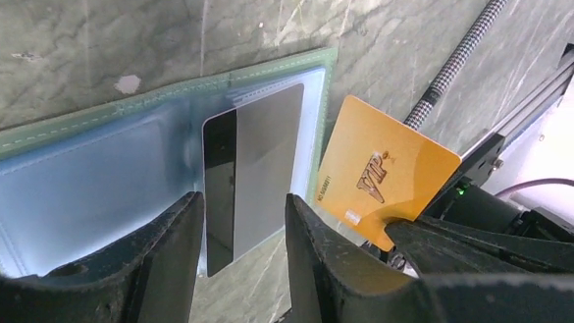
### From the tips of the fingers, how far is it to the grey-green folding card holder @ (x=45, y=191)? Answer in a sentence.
I'd put it at 75 mm.

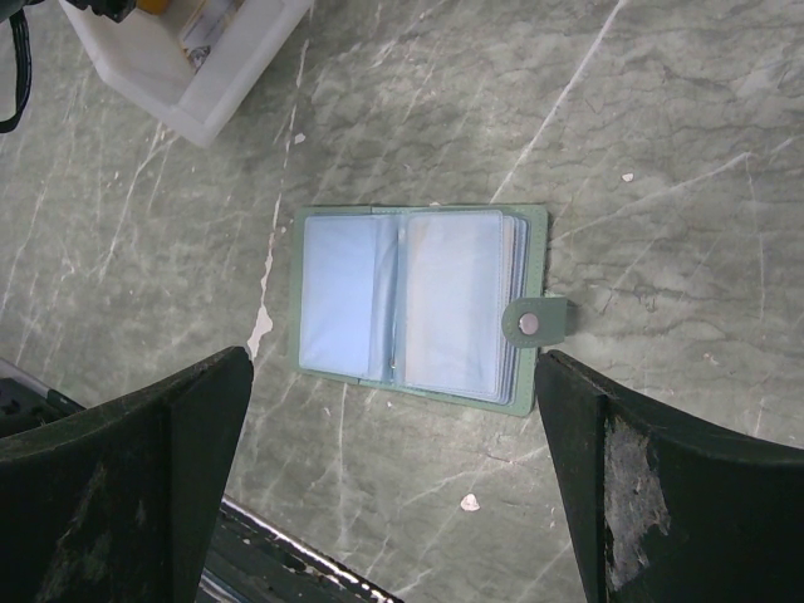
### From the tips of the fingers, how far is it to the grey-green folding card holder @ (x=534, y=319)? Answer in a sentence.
I'd put it at 98 mm.

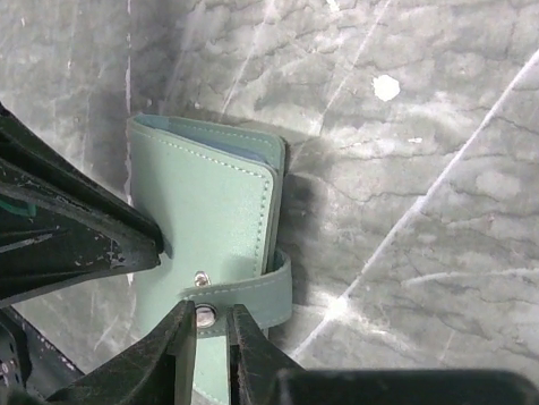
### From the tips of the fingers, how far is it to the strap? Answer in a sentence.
I'd put it at 17 mm.

